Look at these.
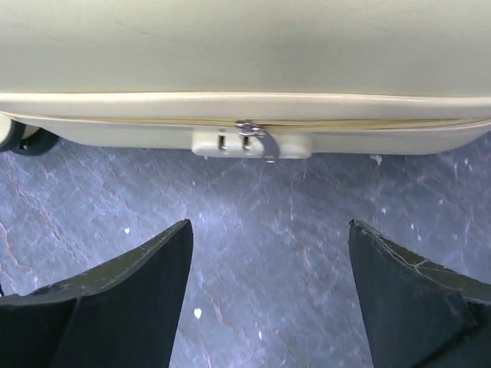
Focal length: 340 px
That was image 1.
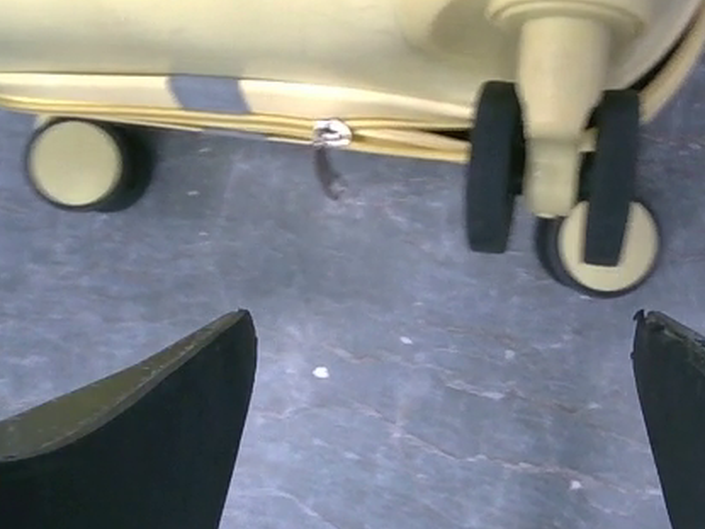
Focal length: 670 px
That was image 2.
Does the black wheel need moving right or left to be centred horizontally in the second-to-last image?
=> Right.
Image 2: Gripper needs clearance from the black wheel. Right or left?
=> Left.
